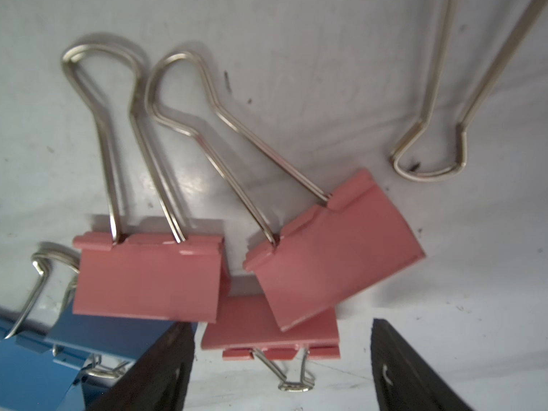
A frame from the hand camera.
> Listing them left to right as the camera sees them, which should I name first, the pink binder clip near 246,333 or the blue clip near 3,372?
the blue clip
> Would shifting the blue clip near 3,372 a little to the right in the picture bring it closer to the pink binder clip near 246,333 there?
yes
